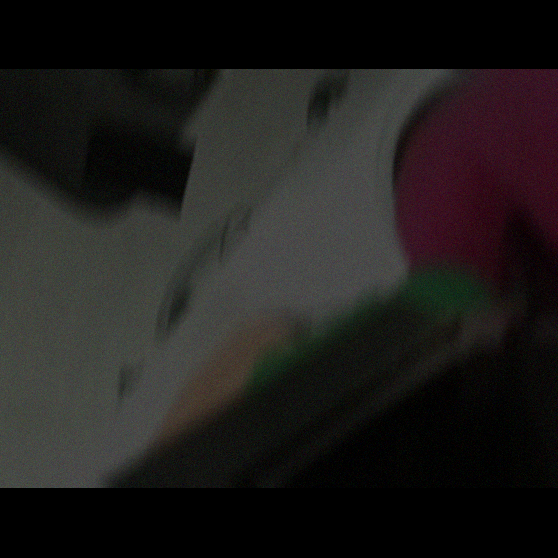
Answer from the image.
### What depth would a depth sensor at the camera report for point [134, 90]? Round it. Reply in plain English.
Point [134, 90] is at a depth of 0.38 m.

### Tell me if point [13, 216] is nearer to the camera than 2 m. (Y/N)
Y

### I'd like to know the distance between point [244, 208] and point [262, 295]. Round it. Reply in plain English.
From point [244, 208] to point [262, 295] it is 0.49 m.

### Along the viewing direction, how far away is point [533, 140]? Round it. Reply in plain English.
In camera coordinates, point [533, 140] has a depth of 0.16 m.

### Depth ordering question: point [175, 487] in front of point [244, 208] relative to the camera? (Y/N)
Y

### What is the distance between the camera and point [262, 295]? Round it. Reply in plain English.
The camera sees point [262, 295] at a depth of 0.69 m.

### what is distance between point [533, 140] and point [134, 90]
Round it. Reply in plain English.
distance from point [533, 140] to point [134, 90] is roughly 0.25 m

